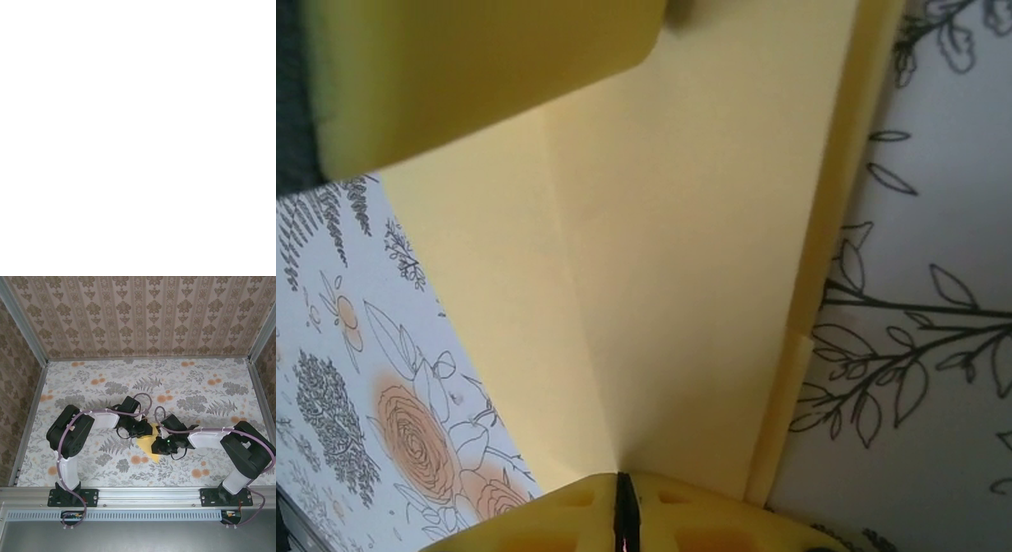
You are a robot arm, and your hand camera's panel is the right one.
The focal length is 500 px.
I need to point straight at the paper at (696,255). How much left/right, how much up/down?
0.009 m to the right, 0.049 m up
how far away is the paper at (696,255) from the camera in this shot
0.069 m
